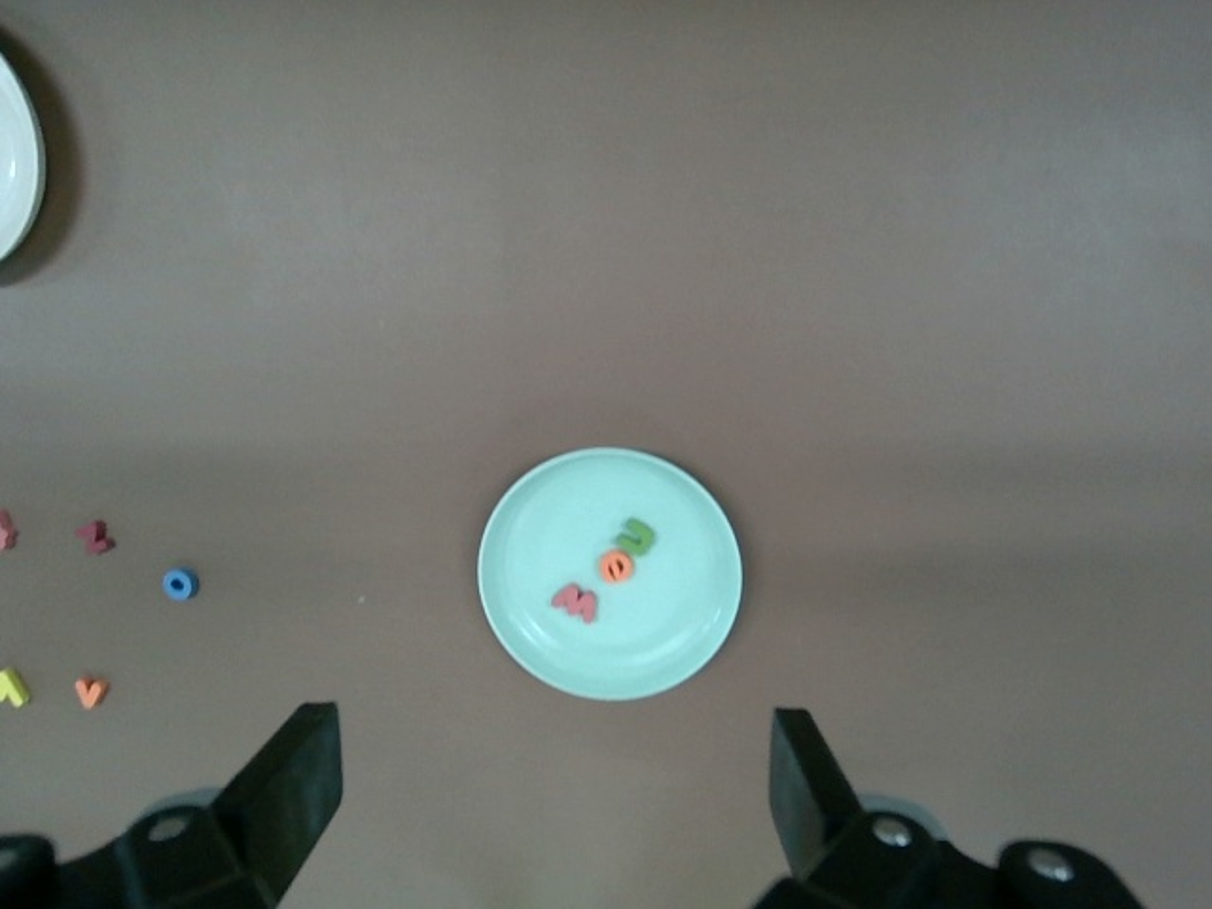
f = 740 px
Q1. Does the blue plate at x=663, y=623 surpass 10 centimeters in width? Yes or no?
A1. Yes.

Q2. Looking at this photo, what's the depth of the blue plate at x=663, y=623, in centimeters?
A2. 57.5 centimeters.

